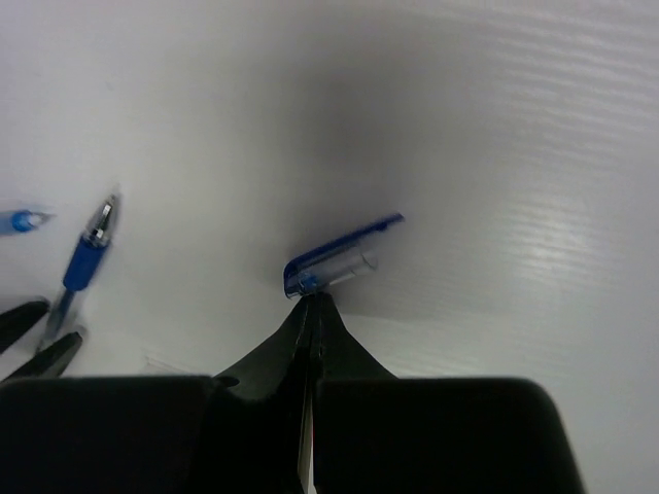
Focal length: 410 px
From where this photo was taken, how far away is the spot at (158,67)?

Somewhere near 121 millimetres.

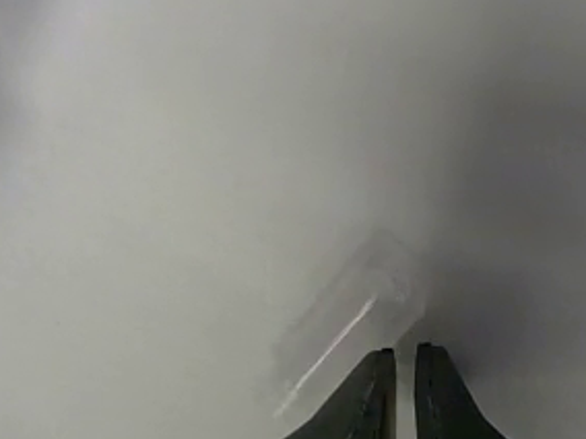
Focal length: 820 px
From where this photo was taken, how far away is the spot at (492,167)?

Somewhere near 130 millimetres.

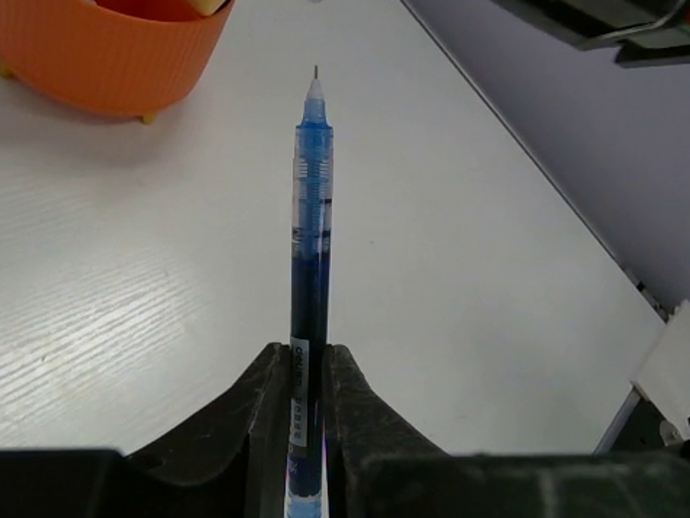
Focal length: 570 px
From where this photo was taken, how far away is the spot at (628,444)?

Somewhere near 470 millimetres.

